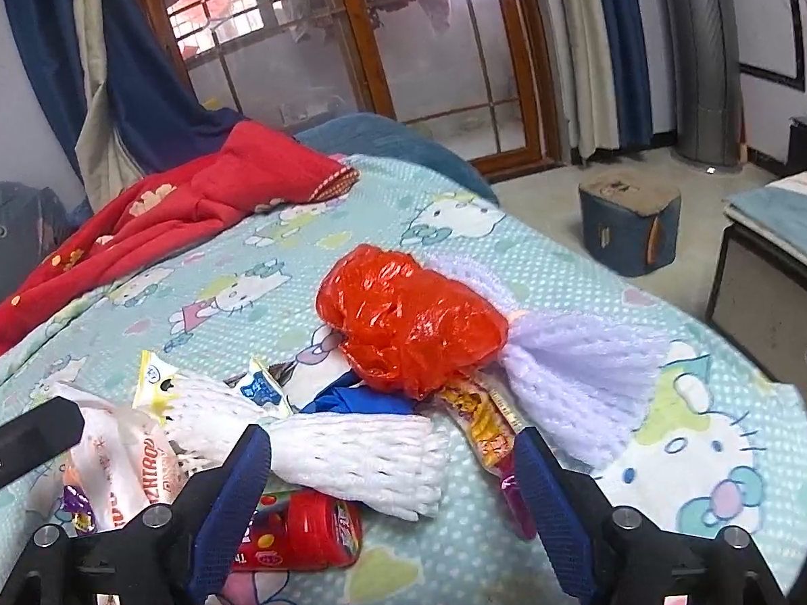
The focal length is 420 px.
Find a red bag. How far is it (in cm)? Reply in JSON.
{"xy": [416, 326], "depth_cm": 16.8}
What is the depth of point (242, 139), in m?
0.485
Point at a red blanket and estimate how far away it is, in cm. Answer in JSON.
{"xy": [176, 209], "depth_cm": 48.7}
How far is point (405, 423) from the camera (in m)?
0.148
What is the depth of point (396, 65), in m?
1.586
